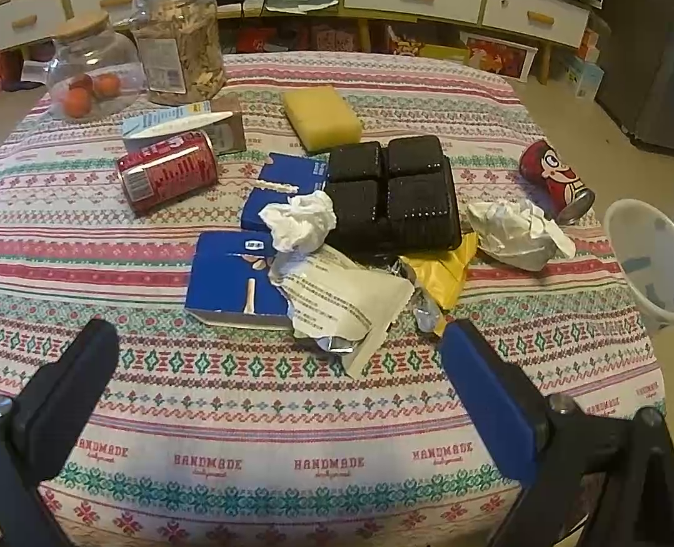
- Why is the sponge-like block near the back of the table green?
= It isn't green; it's yellow.
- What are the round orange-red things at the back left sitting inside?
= A clear glass jar
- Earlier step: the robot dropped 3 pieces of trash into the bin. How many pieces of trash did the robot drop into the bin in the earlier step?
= It dropped 3 pieces of trash into the bin.
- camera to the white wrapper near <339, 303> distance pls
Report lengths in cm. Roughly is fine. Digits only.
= 24
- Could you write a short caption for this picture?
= Empty packaging, cans and crumpled paper lie scattered on a festive patterned tablecloth in front of a robotic gripper.
